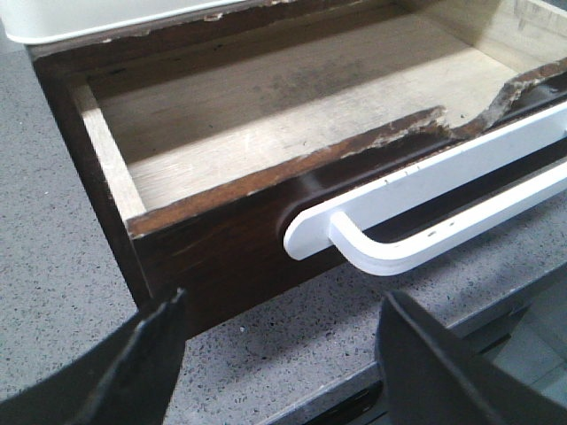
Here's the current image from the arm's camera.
The horizontal direction the drawer @ x=213, y=123 must move in the image to reach the white handle @ x=378, y=258 is right.
Pushing the white handle @ x=378, y=258 to the drawer @ x=213, y=123 moves it, in depth from the camera, farther
In this shot, the vertical image direction of the drawer @ x=213, y=123 with respect to the white handle @ x=378, y=258 is up.
